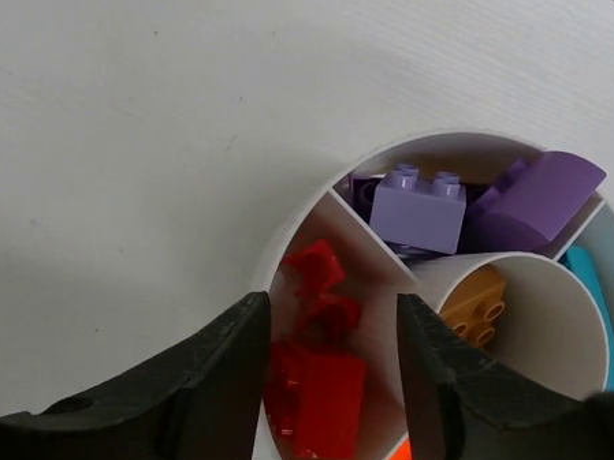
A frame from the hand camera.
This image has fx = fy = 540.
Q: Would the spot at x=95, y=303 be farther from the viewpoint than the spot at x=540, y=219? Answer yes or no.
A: yes
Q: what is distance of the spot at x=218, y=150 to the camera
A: 10.1 inches
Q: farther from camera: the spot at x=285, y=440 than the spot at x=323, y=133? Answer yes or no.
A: no
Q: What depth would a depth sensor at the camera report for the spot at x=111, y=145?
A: 9.8 inches
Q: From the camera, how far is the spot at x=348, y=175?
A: 6.8 inches
